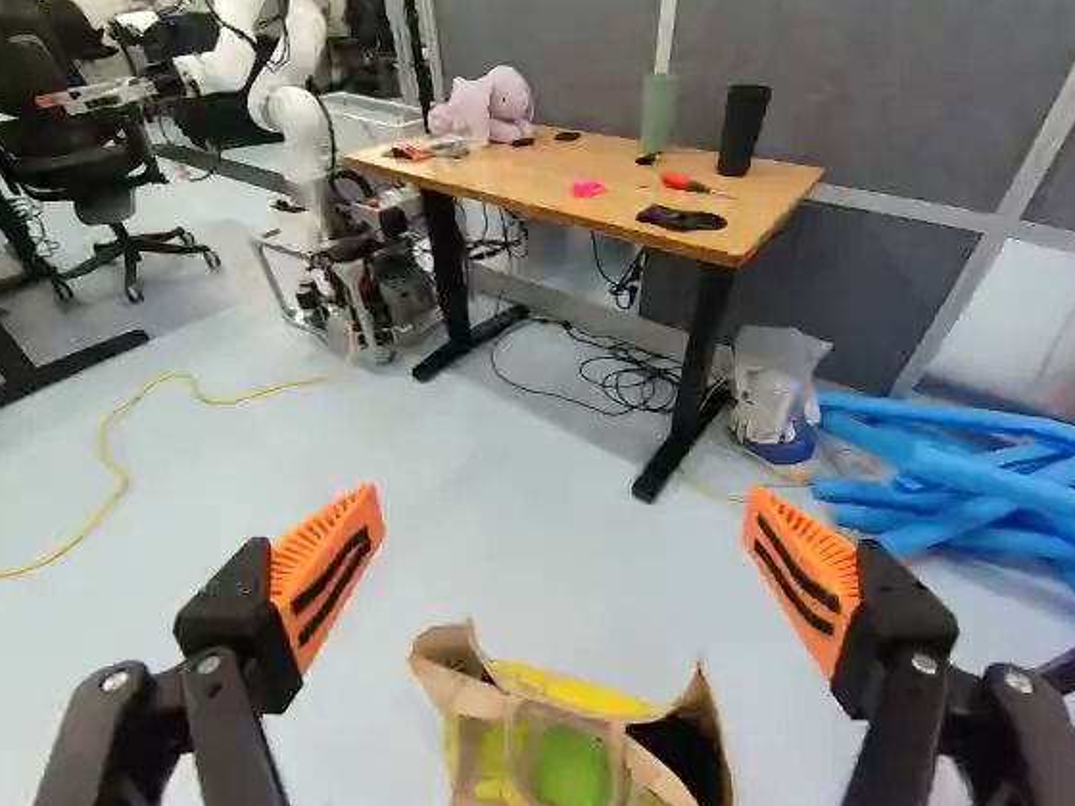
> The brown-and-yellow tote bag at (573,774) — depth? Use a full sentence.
The depth of the brown-and-yellow tote bag at (573,774) is 66.9 cm.
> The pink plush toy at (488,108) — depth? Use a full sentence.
The depth of the pink plush toy at (488,108) is 112.0 cm.
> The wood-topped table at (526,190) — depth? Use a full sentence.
The depth of the wood-topped table at (526,190) is 95.1 cm.
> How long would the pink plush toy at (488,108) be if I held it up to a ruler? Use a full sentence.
The longest side of the pink plush toy at (488,108) is approximately 26.1 cm.
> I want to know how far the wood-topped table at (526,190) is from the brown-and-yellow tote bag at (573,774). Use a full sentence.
The 3D distance between the wood-topped table at (526,190) and the brown-and-yellow tote bag at (573,774) comes to 102.9 cm.
